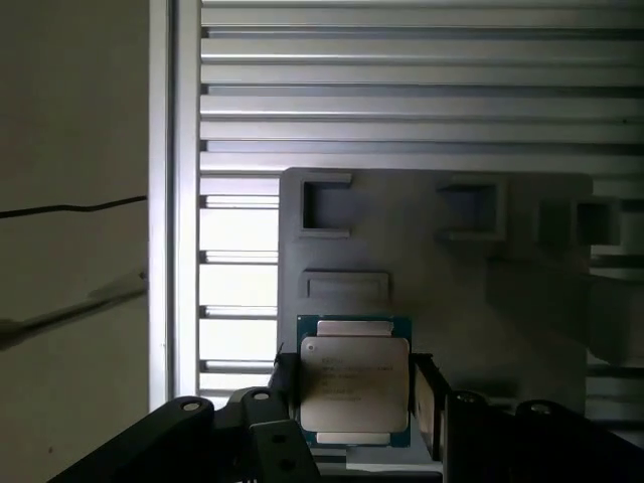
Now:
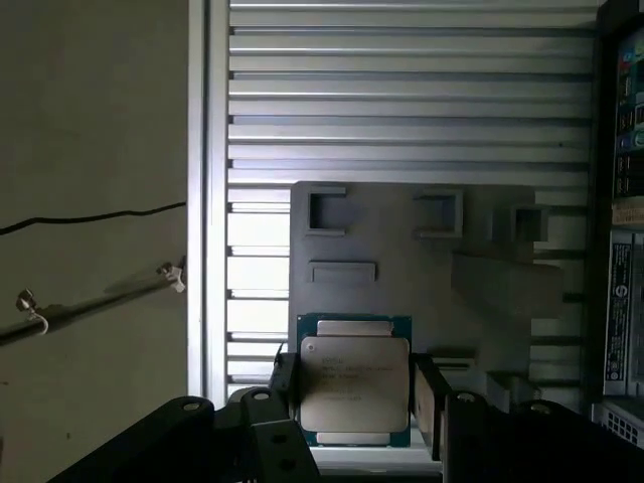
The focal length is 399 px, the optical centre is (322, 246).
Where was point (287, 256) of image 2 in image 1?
[275, 263]
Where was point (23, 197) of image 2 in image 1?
[1, 198]
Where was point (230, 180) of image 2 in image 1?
[203, 167]
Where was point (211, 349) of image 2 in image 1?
[180, 382]
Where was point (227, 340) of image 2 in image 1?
[200, 369]
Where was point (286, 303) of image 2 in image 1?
[273, 321]
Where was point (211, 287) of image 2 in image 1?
[180, 302]
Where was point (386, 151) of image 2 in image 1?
[402, 130]
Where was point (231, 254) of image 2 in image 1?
[205, 260]
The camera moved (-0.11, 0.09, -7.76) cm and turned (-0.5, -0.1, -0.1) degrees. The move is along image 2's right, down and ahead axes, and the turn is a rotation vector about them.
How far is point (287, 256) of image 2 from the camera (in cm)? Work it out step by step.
In image 1: (275, 263)
Lens distortion: small
Corrected for the turn = (275, 263) rotated by (0.5, 0.1, 0.1) degrees = (276, 259)
Disparity in x = 276 − 287 = -11 px
Pixels from centre = 276 − 322 = -46 px
Depth = (focal length × move right − pixels from centre × move ahead) ÷ disparity = (399 × (-0.11) − (-46) × (-7.76)) ÷ (-11) = (-43.89 − 356.96) ÷ (-11) = -400.85 ÷ (-11) = 36.4 cm
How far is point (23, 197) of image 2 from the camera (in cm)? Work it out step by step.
In image 1: (1, 198)
Lens distortion: small
Corrected for the turn = (1, 198) rotated by (0.5, 0.1, 0.1) degrees = (2, 194)
Disparity in x = 2 − 23 = -21 px
Pixels from centre = 2 − 322 = -320 px
Depth = (focal length × move right − pixels from centre × move ahead) ÷ disparity = (399 × (-0.11) − (-320) × (-7.76)) ÷ (-21) = (-43.89 − 2483.2) ÷ (-21) = -2527.09 ÷ (-21) = 120.3 cm
